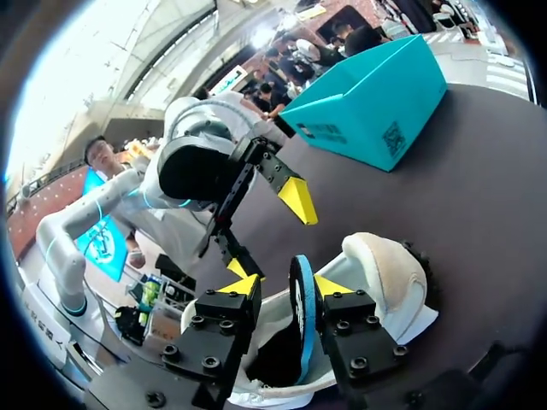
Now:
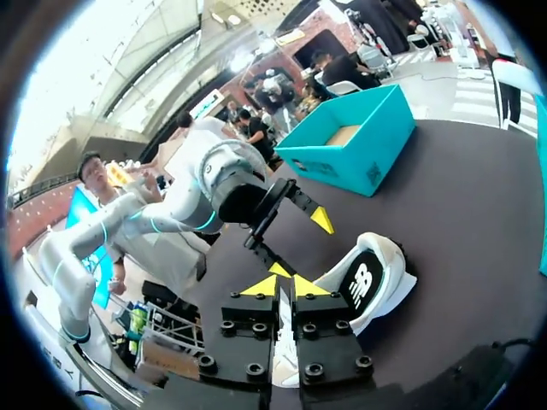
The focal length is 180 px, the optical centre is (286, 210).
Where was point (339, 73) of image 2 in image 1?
[361, 42]
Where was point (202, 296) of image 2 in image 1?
[202, 275]
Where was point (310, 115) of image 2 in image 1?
[323, 76]
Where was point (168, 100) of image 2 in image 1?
[191, 78]
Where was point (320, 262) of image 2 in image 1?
[313, 255]
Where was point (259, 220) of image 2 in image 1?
[223, 197]
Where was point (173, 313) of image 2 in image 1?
[187, 287]
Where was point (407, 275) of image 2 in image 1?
[425, 310]
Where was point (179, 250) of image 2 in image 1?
[186, 225]
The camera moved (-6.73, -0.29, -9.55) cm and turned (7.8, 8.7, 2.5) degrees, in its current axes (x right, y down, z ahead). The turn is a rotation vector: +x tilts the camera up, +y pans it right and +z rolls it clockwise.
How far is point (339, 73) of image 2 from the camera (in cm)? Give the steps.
Same point in image 1: (361, 42)
Lens distortion: too large to triangulate
Depth by eye ≈ 136.2 cm
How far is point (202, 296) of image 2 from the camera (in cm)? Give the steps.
Same point in image 1: (202, 275)
Lens distortion: too large to triangulate
Depth by eye ≈ 60.5 cm
